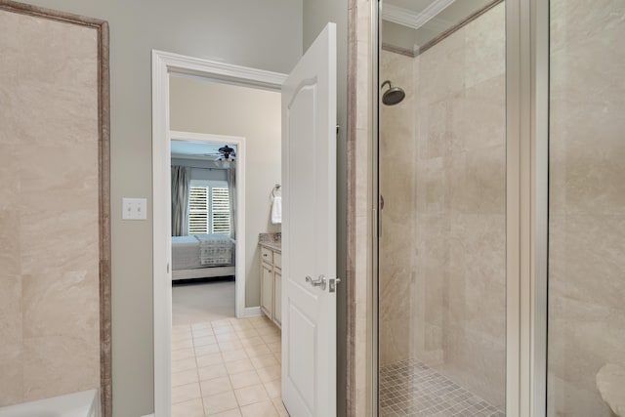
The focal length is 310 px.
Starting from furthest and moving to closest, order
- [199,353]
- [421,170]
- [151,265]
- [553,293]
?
[199,353]
[151,265]
[421,170]
[553,293]

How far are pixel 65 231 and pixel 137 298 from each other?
1.63 feet

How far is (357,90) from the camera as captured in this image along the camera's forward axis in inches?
57.6

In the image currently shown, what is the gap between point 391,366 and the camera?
1440mm

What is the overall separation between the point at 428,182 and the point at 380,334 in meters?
0.75

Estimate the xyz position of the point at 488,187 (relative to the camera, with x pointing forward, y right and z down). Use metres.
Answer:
(1.08, 0.62, -0.08)

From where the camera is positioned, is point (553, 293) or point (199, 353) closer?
point (553, 293)

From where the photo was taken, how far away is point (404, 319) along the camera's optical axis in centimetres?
144

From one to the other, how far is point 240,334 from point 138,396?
4.97 feet

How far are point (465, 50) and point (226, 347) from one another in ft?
9.51

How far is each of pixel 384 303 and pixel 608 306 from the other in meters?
0.79

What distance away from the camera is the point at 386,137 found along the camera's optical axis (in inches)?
58.1

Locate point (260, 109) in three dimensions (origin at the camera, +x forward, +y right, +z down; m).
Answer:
(3.88, -0.66, -1.25)

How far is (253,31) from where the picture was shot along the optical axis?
201cm

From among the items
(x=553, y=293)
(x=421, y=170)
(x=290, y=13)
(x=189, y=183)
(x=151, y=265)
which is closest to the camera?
(x=553, y=293)

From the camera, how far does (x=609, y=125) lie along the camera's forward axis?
0.92m

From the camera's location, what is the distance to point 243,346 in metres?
2.89

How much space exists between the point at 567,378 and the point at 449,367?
1.64 ft

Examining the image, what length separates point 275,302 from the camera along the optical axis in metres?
3.19

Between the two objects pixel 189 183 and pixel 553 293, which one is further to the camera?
pixel 189 183

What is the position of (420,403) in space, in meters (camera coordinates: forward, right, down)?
(1.37, 0.48, 0.87)

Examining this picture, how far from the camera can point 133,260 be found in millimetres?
1703

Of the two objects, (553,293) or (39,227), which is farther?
(39,227)
